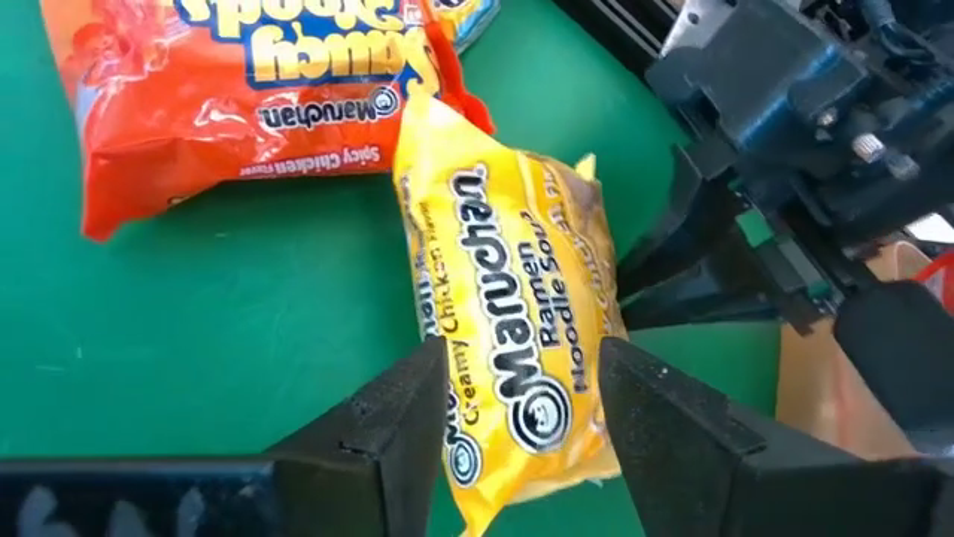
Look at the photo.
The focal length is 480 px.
Question: What's the spacing between the jaw tips and the yellow packet seen at 504,217?
Answer: ~0.059m

Question: How far forward must the end effector still travel before its fingertips come level with the red Maruchan noodle packet seen at 227,90?
Answer: ~0.061m

Question: hmm, the red Maruchan noodle packet seen at 227,90... left of my hand or right?
Answer: left

